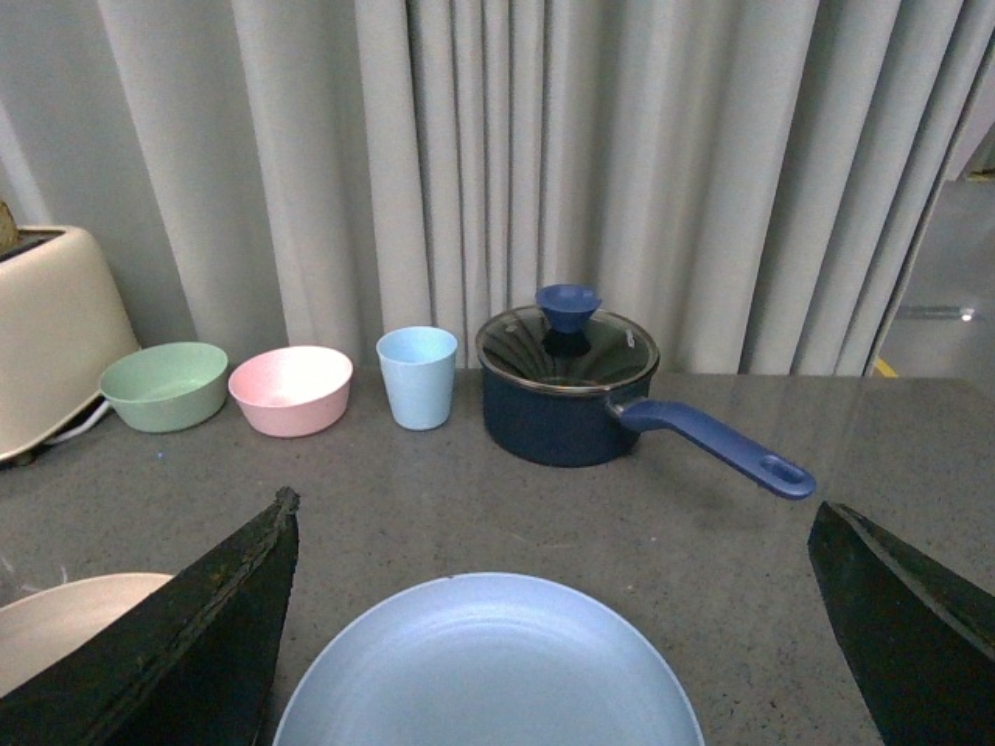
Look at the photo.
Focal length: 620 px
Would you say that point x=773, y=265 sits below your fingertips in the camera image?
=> No.
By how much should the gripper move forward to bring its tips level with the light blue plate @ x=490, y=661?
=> About 7 inches.
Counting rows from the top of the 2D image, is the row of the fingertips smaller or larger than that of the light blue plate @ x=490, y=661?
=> The row number is smaller for the fingertips.
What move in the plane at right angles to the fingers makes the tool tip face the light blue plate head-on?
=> 1 inch to the left; 11 inches down.
